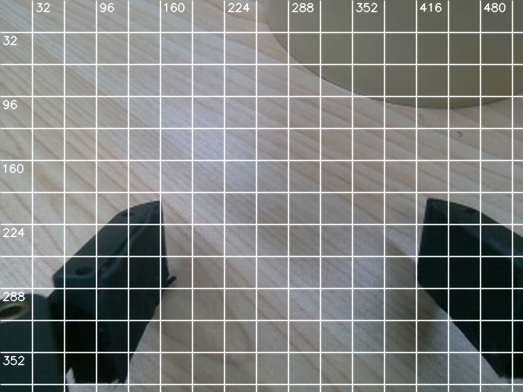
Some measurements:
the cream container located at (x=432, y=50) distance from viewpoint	11.3 centimeters
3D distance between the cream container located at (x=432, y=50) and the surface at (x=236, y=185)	7.7 centimeters
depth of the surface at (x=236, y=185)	11.9 centimeters
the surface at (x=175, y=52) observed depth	15.2 centimeters
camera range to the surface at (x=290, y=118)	13.3 centimeters
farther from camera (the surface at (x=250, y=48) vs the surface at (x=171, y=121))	the surface at (x=250, y=48)
